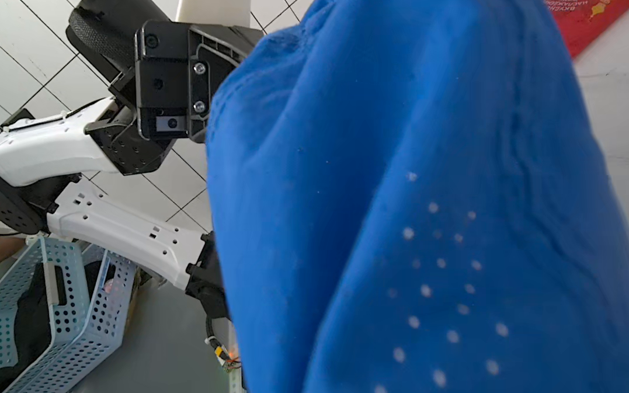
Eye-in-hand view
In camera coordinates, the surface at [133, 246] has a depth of 513 mm.
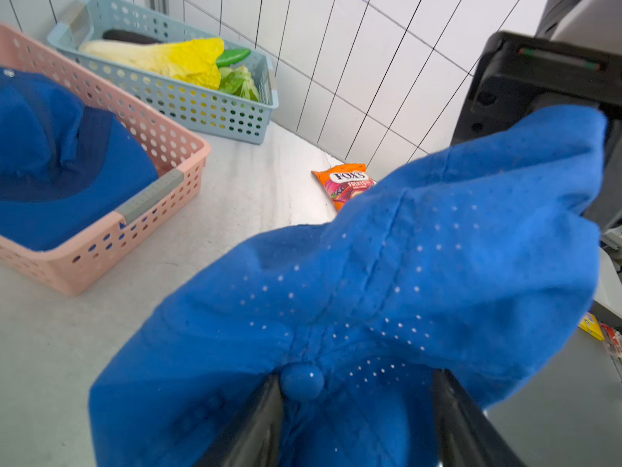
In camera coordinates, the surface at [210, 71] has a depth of 450 mm.
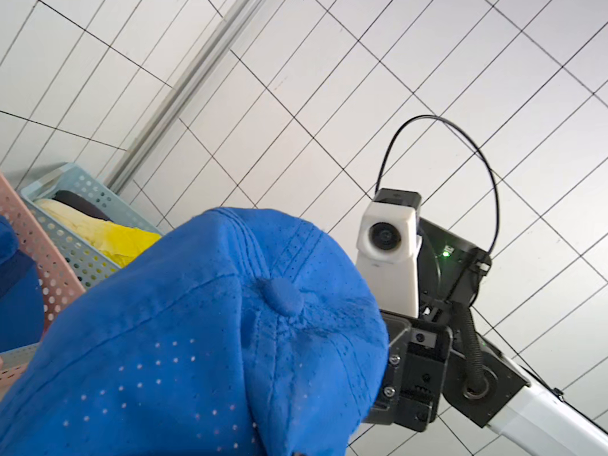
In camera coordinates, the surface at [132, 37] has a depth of 628 mm.
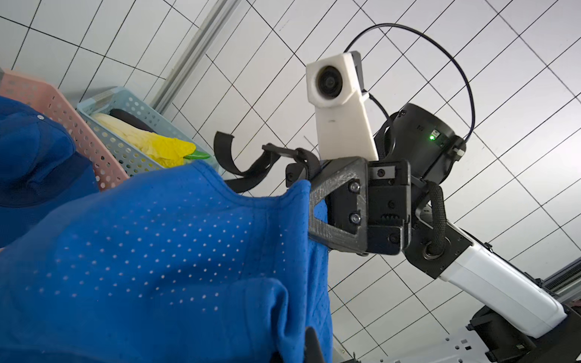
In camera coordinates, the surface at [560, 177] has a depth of 541 mm.
